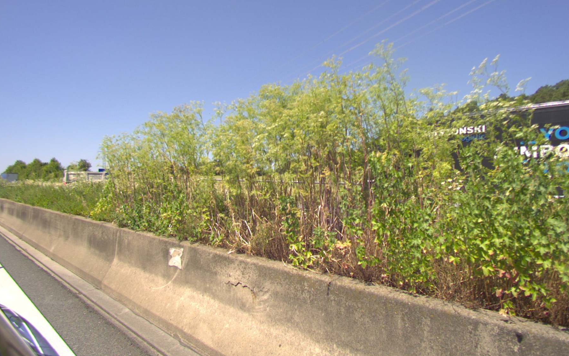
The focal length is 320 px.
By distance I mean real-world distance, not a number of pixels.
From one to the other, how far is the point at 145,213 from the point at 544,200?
4185mm

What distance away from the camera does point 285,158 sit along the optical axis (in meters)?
3.14

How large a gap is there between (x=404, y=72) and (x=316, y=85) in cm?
78

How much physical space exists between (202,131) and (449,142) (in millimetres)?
2853

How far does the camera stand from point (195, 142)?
3.85 m

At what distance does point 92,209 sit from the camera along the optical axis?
19.9 ft

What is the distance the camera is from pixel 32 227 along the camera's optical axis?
8.24m

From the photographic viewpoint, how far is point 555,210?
1.59 meters

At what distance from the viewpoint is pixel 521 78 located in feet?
6.91

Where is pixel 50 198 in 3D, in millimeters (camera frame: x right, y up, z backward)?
(-5995, -513, -8108)

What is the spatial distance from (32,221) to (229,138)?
27.0 feet

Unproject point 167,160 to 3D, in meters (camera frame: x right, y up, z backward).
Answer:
(-1.55, 0.22, -4.20)

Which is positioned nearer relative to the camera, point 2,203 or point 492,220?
point 492,220

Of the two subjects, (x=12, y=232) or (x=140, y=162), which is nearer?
(x=140, y=162)

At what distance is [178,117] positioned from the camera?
15.7 ft

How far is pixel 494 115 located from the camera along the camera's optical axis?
7.51ft

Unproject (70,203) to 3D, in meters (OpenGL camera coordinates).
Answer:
(-4.50, -0.52, -6.65)

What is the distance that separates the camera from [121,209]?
5.23 m

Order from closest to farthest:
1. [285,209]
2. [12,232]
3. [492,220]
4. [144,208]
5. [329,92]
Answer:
[492,220] → [329,92] → [285,209] → [144,208] → [12,232]

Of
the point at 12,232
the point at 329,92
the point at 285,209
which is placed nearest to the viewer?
the point at 329,92

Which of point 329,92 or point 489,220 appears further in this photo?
point 329,92

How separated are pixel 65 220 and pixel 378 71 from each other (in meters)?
6.76

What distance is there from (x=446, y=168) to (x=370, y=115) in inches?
36.0
